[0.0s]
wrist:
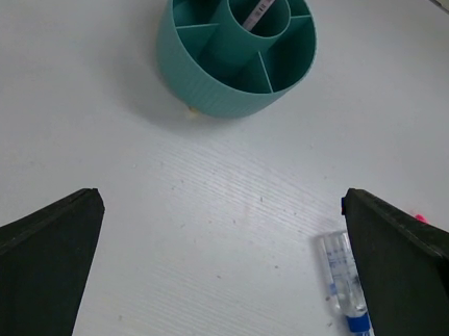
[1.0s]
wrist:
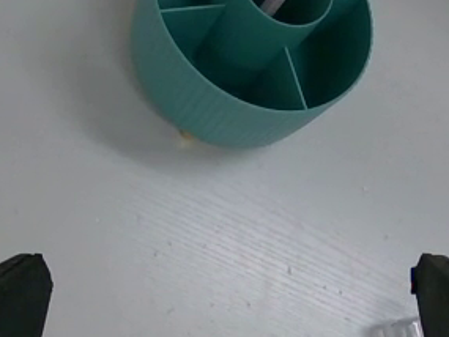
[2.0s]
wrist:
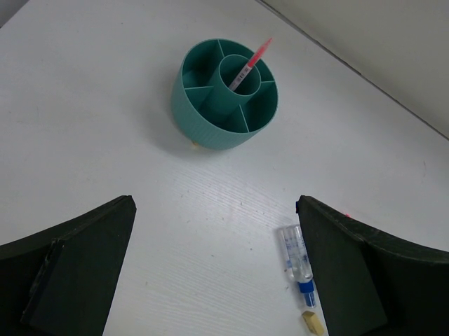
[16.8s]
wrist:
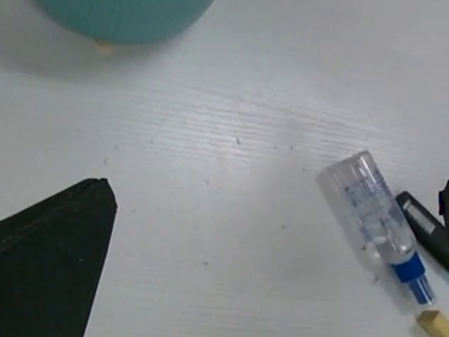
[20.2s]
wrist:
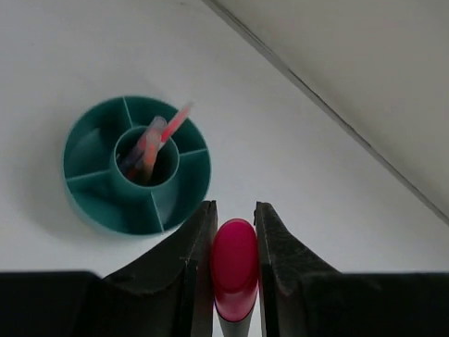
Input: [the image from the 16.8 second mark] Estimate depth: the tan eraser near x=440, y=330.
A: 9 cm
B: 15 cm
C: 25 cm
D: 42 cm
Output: D
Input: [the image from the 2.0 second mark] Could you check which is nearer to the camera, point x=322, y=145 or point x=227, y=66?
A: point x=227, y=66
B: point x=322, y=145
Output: A
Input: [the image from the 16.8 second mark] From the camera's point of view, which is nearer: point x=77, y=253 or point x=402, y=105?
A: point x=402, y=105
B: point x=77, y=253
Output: B
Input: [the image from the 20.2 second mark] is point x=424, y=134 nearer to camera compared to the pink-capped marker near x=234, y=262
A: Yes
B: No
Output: B
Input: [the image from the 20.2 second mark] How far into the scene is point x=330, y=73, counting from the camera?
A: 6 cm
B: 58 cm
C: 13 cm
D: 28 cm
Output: B
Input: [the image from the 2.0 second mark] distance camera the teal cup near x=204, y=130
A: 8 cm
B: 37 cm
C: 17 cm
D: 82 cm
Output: B
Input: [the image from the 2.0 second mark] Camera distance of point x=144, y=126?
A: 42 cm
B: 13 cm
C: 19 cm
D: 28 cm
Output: A
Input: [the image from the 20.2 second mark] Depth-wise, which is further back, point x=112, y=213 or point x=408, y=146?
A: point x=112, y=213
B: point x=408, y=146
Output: B
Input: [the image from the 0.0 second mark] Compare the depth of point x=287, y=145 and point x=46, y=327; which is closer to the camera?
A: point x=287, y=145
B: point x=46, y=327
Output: B
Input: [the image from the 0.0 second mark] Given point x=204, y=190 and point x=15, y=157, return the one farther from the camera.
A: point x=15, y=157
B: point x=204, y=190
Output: B
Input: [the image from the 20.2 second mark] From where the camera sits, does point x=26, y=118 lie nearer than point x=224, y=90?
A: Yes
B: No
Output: A
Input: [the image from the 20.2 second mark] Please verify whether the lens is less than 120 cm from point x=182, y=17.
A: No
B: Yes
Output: B
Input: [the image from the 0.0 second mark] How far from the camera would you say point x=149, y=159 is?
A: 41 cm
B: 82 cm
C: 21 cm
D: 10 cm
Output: A
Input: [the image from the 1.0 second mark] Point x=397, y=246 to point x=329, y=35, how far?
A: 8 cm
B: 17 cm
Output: B
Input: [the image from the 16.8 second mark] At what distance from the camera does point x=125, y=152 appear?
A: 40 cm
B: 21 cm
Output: A
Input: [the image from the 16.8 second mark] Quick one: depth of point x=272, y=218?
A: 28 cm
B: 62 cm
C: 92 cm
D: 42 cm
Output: D
